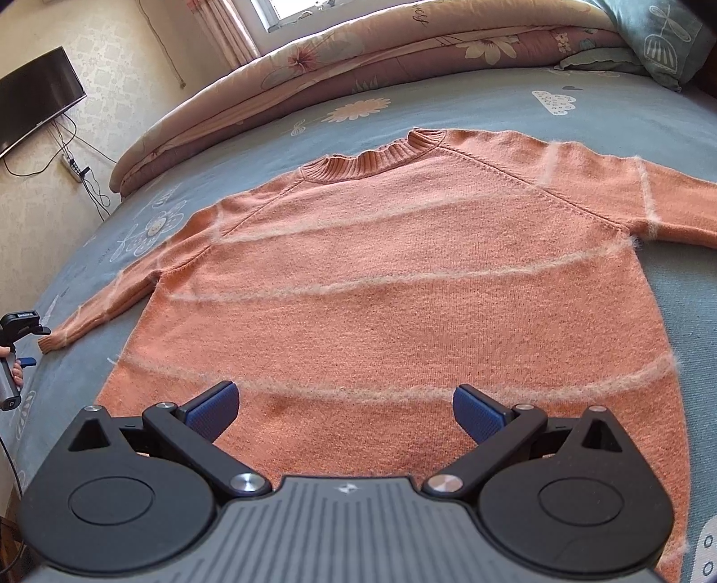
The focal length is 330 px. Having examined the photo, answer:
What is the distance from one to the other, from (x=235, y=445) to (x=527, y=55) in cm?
93.0

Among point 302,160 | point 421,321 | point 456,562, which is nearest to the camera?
point 456,562

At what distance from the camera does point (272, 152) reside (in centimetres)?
60.7

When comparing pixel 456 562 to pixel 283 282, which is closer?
pixel 456 562

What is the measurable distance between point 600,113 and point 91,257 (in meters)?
1.16

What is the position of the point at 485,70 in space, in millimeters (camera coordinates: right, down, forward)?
(310, -535, 639)

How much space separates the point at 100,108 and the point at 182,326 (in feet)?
7.04

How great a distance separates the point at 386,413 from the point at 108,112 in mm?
2365

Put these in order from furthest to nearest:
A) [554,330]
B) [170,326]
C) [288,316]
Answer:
[170,326], [288,316], [554,330]

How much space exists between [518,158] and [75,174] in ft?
6.76

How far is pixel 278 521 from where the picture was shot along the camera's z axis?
4.5 cm

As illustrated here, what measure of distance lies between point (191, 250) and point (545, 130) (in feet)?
1.58

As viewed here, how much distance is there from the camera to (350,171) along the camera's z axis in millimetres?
398

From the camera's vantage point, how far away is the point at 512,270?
0.680ft

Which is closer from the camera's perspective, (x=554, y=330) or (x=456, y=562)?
(x=456, y=562)

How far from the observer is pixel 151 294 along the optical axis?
1.227 ft

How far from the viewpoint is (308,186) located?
1.365 feet

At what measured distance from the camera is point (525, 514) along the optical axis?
0.04 meters

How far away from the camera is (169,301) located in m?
0.34

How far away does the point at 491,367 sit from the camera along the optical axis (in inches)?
6.62

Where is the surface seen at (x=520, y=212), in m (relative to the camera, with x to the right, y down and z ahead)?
(0.129, -0.064, 0.241)

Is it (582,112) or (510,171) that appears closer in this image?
(510,171)

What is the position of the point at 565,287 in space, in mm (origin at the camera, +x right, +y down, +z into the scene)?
(129, -4, 181)
